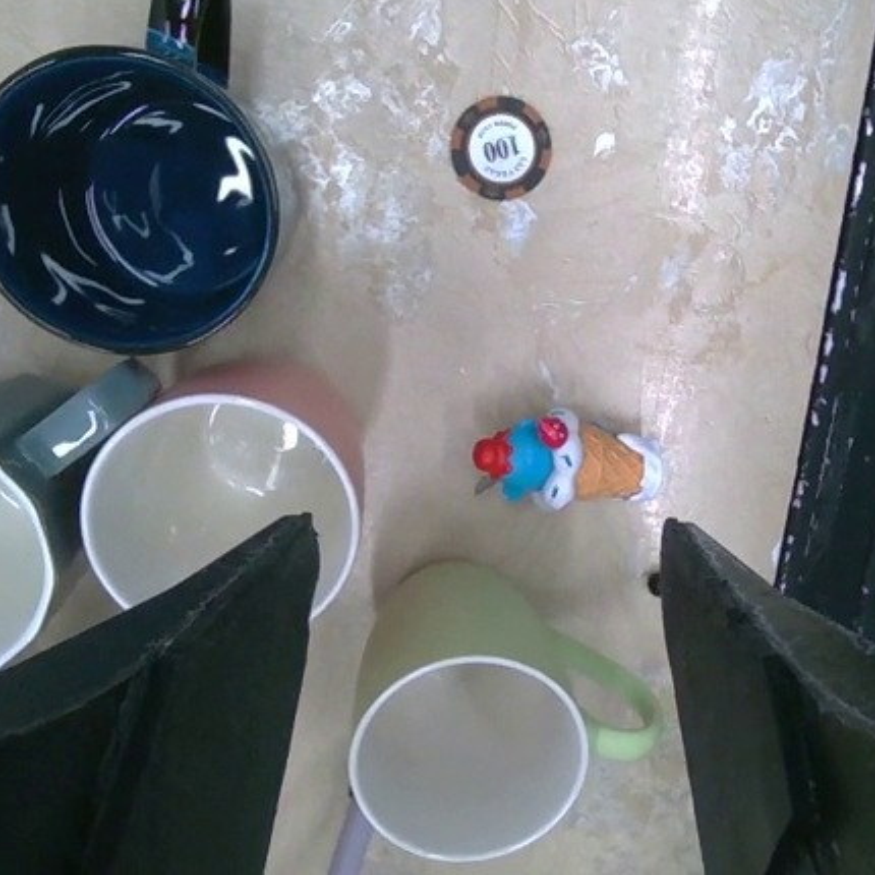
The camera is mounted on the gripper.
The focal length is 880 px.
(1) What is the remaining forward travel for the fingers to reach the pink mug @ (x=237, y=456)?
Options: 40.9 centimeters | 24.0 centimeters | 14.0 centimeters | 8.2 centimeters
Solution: 14.0 centimeters
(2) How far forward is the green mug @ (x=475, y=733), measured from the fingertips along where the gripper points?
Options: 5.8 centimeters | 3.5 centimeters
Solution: 5.8 centimeters
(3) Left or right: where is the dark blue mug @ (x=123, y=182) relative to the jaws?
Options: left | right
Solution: left
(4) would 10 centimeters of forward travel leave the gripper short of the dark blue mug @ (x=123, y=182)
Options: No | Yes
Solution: Yes
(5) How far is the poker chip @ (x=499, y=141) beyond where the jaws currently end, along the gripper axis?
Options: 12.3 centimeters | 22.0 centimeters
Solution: 22.0 centimeters
